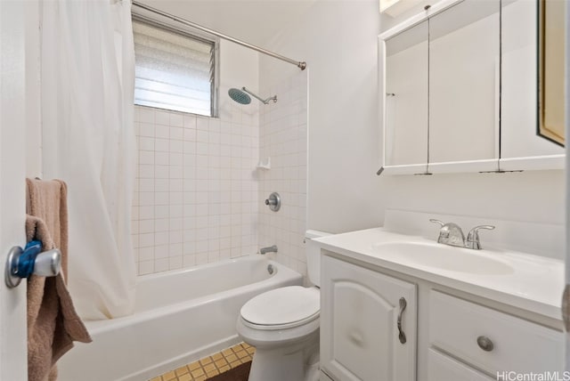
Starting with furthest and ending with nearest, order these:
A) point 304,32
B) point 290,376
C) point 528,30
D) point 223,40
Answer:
point 223,40
point 304,32
point 290,376
point 528,30

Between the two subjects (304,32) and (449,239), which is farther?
(304,32)

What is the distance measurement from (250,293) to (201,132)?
1354mm

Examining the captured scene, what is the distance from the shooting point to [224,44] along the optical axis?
2.19m

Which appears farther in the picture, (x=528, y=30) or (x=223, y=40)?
(x=223, y=40)

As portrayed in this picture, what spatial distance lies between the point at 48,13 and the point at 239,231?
1811mm

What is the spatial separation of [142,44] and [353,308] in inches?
93.0

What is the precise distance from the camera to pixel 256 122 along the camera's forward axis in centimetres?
239

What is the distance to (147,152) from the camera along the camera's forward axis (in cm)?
186

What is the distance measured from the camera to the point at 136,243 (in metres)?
1.84

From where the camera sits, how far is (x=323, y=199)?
1706 millimetres

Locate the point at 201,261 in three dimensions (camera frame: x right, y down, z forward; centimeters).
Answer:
(-72, 61, 211)

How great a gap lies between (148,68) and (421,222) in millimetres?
2235

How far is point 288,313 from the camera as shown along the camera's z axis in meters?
1.25

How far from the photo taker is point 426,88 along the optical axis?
3.73 feet

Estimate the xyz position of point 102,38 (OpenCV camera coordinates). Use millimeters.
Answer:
(-968, -807, 1298)

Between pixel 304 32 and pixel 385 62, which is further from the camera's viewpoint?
pixel 304 32

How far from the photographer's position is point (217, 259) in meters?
2.19

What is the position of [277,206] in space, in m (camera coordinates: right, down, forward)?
(-0.07, 0.14, 2.12)

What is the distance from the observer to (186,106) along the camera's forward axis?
211 centimetres

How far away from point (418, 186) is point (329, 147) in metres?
0.65

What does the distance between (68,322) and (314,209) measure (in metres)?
1.43

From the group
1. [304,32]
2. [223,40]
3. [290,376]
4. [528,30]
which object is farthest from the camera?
[223,40]
